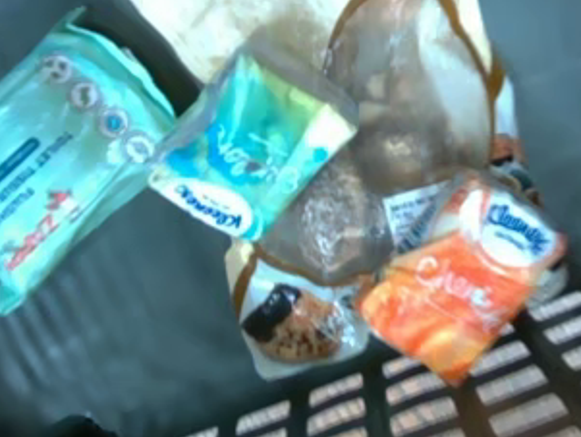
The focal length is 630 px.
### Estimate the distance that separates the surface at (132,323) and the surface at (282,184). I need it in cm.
I'd say 12.2 centimetres.

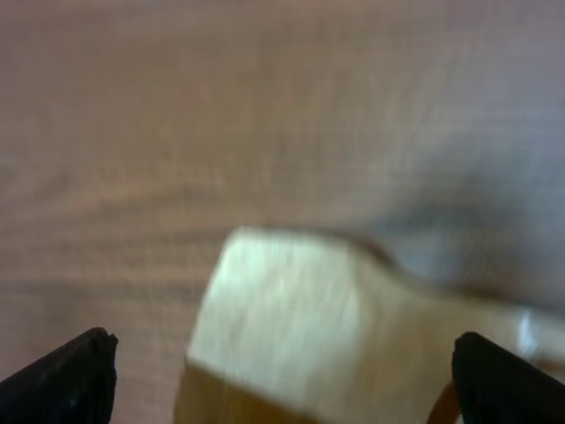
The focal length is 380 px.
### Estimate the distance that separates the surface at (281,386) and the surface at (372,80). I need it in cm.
I'd say 11.5 centimetres.

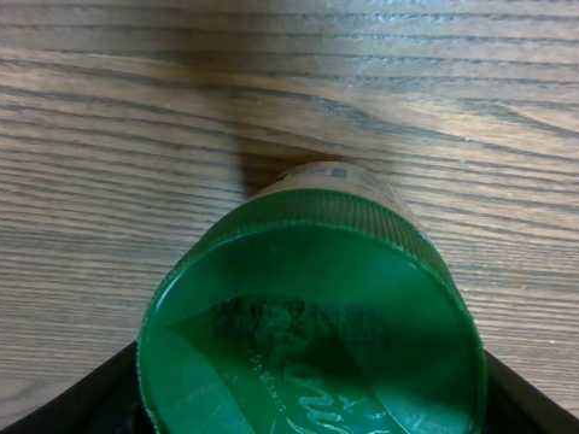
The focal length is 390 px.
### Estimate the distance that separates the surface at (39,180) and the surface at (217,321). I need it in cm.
I'd say 12.6 centimetres.

